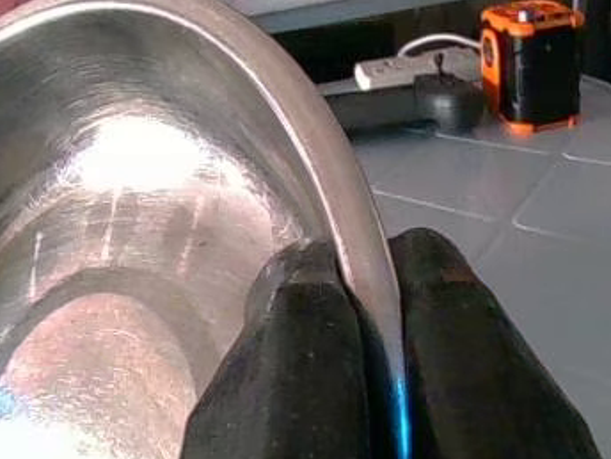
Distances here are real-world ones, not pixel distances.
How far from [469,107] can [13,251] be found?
1.529 ft

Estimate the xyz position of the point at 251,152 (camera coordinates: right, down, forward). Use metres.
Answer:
(-0.009, -0.014, 0.126)

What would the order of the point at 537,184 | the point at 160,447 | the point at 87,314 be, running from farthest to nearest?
the point at 537,184 > the point at 87,314 > the point at 160,447

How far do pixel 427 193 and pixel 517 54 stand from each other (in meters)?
0.14

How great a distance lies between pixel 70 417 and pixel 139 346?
0.93 inches

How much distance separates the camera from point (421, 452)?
66 millimetres

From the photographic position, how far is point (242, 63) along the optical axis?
0.330 ft

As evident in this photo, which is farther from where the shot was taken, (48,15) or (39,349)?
(39,349)

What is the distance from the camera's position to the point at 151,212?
151 millimetres

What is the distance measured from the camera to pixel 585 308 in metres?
0.36

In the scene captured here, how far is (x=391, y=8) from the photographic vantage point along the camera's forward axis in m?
0.75

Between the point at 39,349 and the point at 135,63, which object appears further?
the point at 39,349

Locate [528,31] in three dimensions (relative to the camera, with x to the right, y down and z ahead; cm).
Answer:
(16.8, -15.0, 54.5)

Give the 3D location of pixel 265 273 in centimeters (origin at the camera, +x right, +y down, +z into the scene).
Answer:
(-0.6, 0.7, 11.1)

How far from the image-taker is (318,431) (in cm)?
6.0

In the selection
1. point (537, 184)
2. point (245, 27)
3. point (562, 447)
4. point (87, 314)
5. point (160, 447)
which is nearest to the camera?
point (562, 447)

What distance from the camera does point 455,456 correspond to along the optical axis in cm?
6.1

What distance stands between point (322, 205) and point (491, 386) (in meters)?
0.03

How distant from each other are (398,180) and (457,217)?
77 mm

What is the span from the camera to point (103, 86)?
147 millimetres

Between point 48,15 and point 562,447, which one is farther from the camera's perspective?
point 48,15

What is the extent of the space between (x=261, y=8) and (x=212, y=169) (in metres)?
0.65

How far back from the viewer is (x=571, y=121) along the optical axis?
58.3 centimetres
